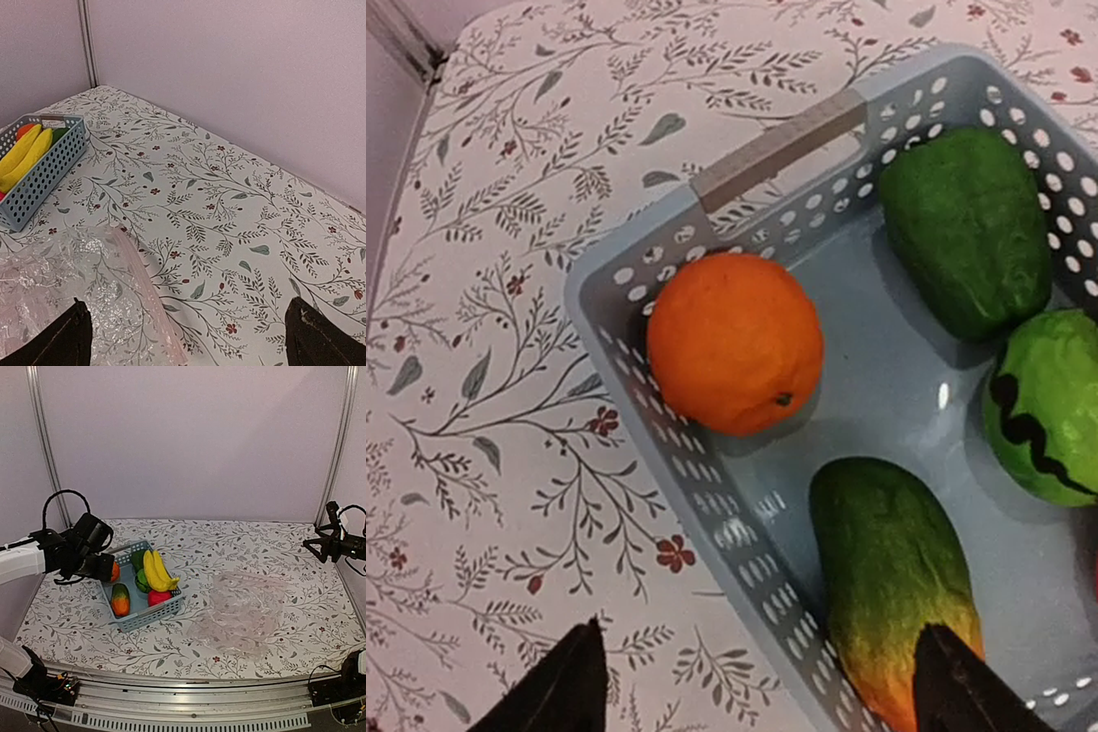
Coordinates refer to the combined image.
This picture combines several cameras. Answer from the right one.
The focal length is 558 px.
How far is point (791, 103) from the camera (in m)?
0.314
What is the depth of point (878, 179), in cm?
25.9
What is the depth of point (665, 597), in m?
0.249
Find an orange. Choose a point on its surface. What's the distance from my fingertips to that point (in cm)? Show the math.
Where the fingertips would meet: pixel (760, 652), depth ≈ 9.4 cm
Orange: pixel (734, 344), depth ≈ 20.1 cm
Forward = object depth - fingertip depth = 20.1 - 9.4 = 10.7 cm
Right of the fingertips ≈ -0.9 cm
Down from the fingertips ≈ -6.2 cm
Straight-line distance = √(forward² + right² + down²) = √(10.7² + (-0.9)² + (-6.2)²) = 12.4 cm
